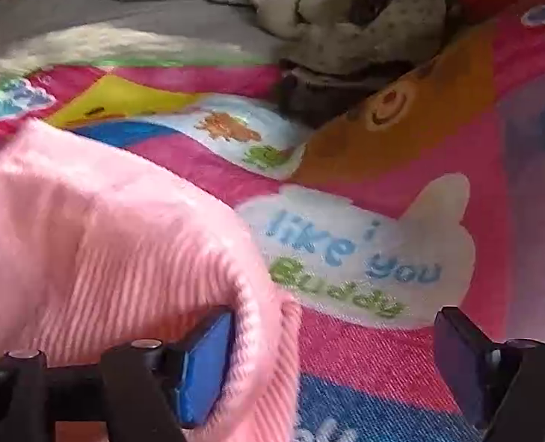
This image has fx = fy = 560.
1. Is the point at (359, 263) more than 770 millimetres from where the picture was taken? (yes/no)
No
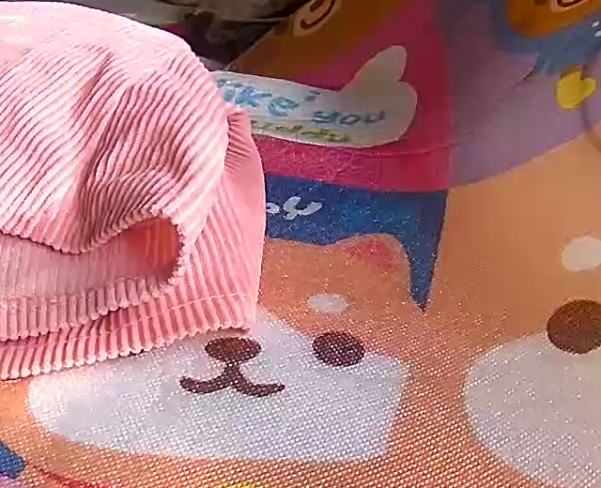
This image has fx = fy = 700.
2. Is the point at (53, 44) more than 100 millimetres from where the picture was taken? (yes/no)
Yes
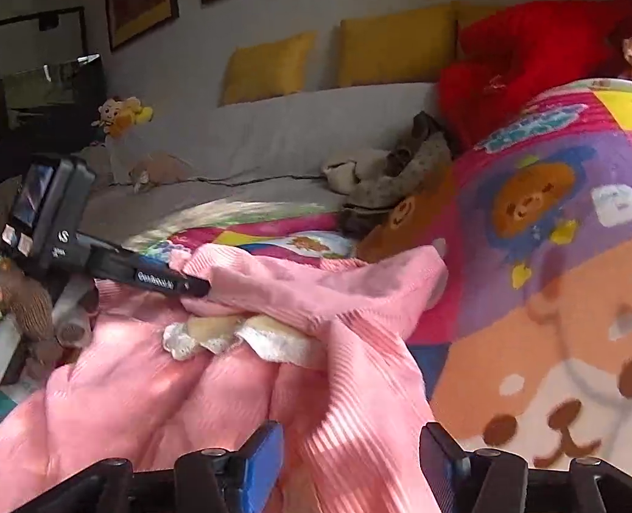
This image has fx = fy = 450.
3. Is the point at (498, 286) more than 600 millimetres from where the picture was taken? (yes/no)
No
